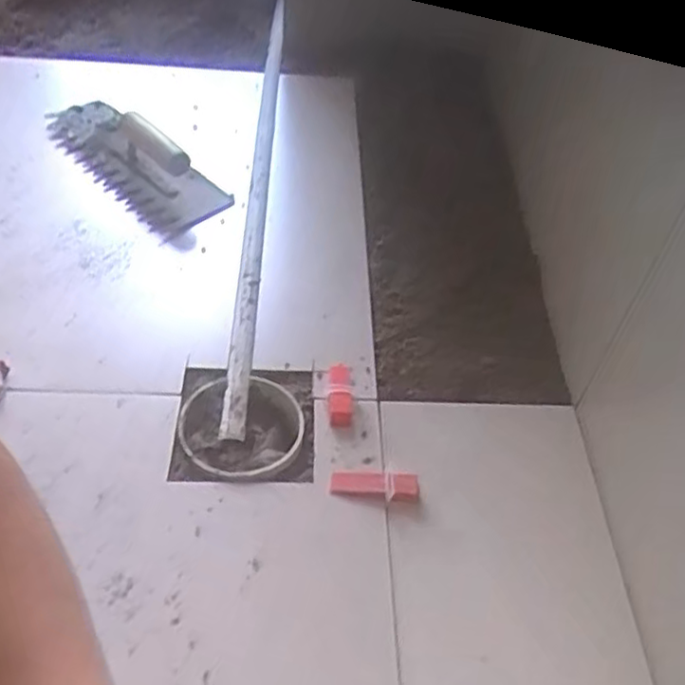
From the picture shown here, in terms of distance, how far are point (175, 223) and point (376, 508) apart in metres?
0.392

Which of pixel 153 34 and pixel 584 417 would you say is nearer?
pixel 584 417

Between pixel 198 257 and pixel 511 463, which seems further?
pixel 198 257

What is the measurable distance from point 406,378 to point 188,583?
28.4 cm

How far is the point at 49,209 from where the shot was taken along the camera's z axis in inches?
30.80

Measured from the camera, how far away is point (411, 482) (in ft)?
1.924

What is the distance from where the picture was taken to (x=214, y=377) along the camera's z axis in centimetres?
65.2

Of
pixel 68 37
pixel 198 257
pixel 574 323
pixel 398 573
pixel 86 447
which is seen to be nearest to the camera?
pixel 398 573

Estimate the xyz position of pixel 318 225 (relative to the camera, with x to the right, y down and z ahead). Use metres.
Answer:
(-0.038, -0.184, 1.105)

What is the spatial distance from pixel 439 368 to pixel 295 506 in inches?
8.47

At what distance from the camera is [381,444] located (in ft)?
2.011

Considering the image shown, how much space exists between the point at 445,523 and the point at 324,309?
690 millimetres

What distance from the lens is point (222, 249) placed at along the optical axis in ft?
2.496

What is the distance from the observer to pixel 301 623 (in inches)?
20.30

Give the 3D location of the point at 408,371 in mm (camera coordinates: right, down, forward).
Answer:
(65, 29, 694)

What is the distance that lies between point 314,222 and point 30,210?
0.461 m

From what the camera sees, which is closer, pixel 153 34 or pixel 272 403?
pixel 272 403

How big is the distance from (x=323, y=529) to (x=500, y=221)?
19.26 inches

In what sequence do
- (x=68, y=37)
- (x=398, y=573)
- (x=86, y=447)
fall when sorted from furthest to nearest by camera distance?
(x=68, y=37) → (x=86, y=447) → (x=398, y=573)

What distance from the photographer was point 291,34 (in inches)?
36.77

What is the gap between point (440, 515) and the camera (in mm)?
581

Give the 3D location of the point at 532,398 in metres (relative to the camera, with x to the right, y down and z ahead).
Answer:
(0.183, 0.054, 0.677)

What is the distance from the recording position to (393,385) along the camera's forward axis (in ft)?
2.240
